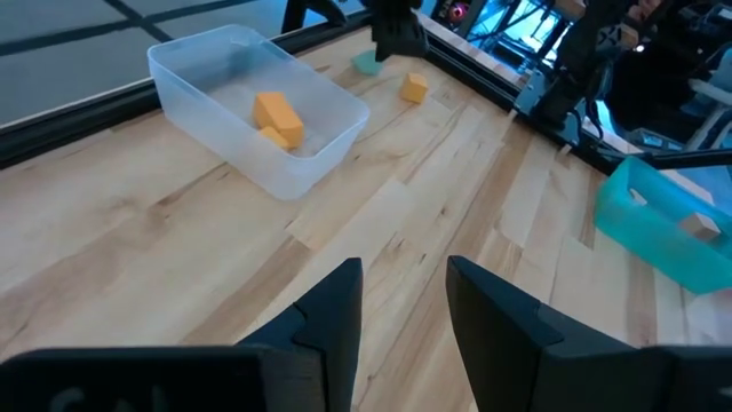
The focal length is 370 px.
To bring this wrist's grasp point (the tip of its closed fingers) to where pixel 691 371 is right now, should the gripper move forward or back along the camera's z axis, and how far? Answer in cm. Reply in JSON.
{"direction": "back", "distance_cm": 7.4}

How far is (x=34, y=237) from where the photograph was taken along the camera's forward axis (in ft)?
0.865

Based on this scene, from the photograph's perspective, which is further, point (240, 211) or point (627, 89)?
point (627, 89)

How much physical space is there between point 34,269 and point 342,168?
0.899ft

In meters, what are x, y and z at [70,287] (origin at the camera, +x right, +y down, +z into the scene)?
(-0.205, 0.053, 0.252)

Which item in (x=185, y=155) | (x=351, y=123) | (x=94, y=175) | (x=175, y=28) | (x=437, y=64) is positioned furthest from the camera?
(x=175, y=28)

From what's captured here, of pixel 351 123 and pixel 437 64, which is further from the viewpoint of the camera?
pixel 437 64

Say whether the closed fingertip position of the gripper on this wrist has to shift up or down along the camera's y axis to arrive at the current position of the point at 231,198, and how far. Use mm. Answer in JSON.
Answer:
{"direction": "up", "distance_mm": 30}

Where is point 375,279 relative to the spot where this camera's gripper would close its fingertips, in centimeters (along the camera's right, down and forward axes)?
(-0.4, 4.5, 23.1)

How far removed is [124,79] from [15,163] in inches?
65.84

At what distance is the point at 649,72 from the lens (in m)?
1.730

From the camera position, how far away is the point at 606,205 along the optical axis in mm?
507

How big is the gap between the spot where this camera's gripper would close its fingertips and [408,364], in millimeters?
219

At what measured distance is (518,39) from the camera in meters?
2.830

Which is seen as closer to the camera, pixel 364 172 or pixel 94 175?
pixel 94 175

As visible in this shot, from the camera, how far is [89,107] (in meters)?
0.332

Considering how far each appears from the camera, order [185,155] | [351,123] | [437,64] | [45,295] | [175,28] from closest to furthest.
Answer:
[45,295], [185,155], [351,123], [437,64], [175,28]

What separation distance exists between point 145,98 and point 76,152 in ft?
0.273

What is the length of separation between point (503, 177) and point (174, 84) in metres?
0.414

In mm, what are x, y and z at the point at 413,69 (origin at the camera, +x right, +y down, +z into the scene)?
(75, -242, 635)

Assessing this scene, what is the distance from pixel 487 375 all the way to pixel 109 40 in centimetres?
229.3

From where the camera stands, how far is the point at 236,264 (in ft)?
0.994

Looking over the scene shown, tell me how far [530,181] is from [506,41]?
271.2 centimetres

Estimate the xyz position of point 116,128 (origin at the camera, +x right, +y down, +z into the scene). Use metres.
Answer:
(-0.239, -0.077, 0.346)

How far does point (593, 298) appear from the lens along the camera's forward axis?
424mm

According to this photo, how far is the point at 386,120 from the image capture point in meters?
0.508

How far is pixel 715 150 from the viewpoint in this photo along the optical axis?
0.545 meters
